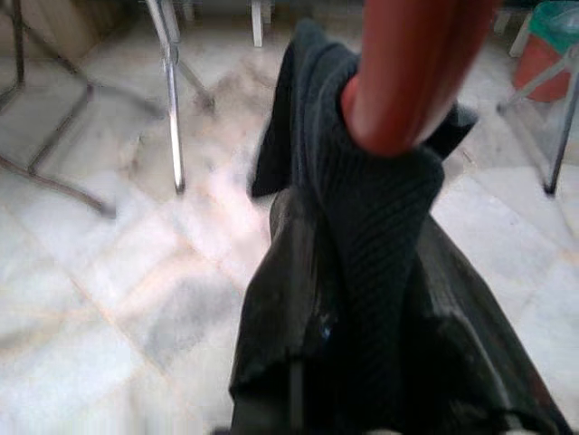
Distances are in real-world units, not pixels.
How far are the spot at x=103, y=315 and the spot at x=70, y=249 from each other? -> 23 cm.
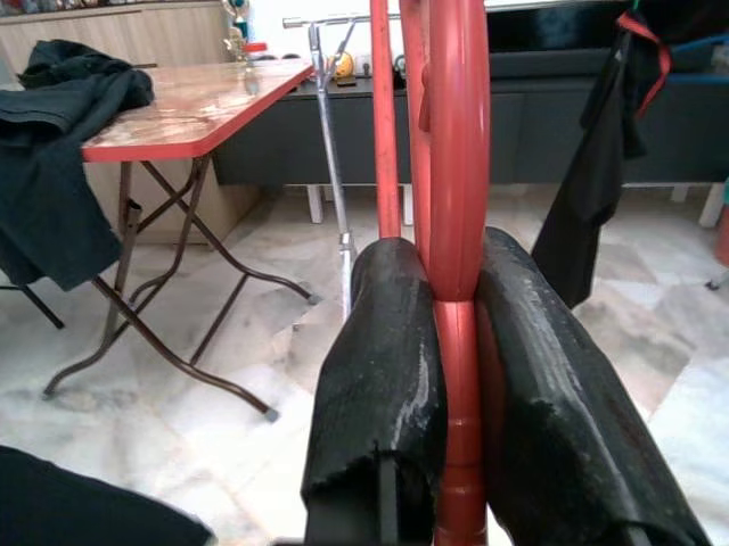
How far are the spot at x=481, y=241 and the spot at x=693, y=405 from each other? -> 122 cm.
